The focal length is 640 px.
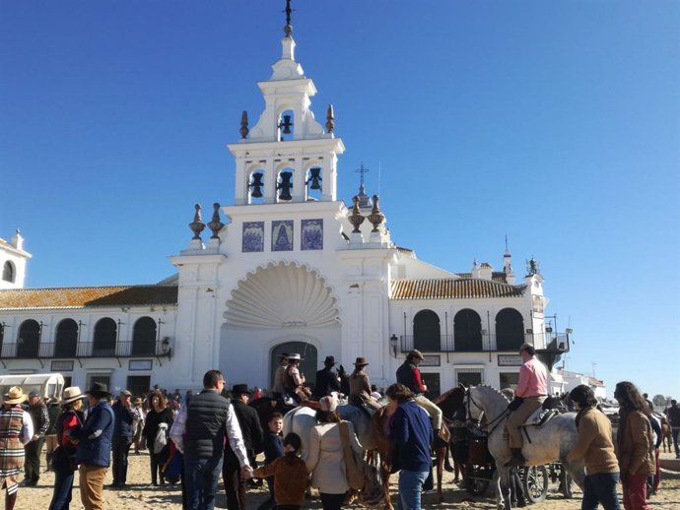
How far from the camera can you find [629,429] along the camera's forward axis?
267 inches

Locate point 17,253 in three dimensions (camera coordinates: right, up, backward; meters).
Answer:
(-19.44, 0.09, -38.25)

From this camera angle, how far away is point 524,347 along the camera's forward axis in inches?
384

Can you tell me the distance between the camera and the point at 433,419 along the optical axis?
33.2 ft

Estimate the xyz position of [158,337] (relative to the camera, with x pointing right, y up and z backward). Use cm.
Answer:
(-856, -387, -2989)

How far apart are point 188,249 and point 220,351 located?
16.7ft

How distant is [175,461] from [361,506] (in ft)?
10.1

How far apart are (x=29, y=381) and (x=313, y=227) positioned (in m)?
13.7

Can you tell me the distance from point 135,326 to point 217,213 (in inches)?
270

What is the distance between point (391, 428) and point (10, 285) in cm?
3628

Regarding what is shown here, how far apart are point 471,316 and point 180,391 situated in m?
13.4

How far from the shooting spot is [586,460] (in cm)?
680

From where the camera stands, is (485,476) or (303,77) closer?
(485,476)

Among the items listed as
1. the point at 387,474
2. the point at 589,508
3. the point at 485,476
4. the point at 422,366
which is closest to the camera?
the point at 589,508

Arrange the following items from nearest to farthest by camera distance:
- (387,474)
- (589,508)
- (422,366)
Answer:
(589,508)
(387,474)
(422,366)

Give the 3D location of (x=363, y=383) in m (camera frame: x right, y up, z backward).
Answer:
(0.39, -2.16, -10.66)

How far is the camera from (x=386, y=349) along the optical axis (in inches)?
1088

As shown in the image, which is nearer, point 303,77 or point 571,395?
point 571,395

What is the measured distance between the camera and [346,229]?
33031 mm

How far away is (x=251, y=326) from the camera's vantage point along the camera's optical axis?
29781mm

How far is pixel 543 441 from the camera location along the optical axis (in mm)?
9320

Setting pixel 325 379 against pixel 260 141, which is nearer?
pixel 325 379

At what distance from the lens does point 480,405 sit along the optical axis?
10.4 m
